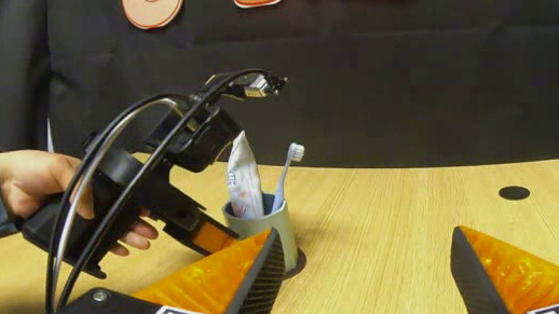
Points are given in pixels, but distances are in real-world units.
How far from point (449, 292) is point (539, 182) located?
0.315m

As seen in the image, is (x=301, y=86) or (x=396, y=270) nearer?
(x=396, y=270)

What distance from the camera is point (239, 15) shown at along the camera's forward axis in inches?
24.93

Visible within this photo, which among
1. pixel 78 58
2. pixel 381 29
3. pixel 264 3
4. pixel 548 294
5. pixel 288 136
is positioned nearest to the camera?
pixel 548 294

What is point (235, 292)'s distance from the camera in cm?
11.1

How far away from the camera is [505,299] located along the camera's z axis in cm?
8.3

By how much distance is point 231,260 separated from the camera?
0.134 m

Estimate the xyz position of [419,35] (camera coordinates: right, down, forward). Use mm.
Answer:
(226, -224, 497)

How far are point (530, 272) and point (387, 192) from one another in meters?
0.487

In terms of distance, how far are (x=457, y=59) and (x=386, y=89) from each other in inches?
5.46

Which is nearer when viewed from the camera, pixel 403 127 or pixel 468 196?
pixel 468 196

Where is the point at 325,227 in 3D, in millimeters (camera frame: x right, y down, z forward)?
(63, 120, 503)

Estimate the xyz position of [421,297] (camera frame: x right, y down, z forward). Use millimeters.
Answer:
(137, 179, 321)

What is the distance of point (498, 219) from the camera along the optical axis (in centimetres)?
41.1

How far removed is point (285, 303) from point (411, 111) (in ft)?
1.398

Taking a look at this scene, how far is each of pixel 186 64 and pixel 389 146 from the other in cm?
49.4

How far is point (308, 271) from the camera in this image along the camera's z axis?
40.9 centimetres

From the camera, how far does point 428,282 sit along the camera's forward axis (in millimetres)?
341

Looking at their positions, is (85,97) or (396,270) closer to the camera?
(396,270)

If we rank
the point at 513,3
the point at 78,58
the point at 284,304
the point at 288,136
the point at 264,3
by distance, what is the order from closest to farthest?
1. the point at 284,304
2. the point at 513,3
3. the point at 264,3
4. the point at 288,136
5. the point at 78,58

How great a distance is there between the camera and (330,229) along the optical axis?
1.624ft

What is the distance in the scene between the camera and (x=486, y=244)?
11.7cm

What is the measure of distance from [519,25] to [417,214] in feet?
1.248
